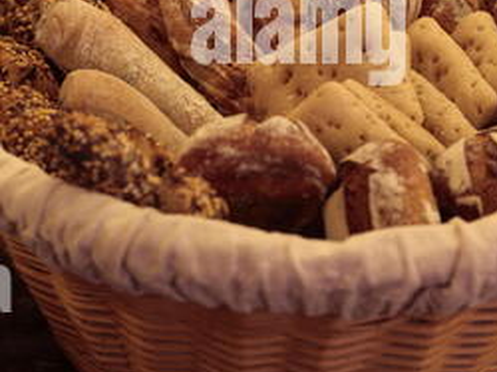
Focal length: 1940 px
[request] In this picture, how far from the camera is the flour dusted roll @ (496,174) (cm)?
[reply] Estimated at 114cm.
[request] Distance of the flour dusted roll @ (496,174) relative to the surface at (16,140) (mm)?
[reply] Around 288mm, point to point.
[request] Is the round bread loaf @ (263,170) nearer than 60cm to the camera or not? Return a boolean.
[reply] False
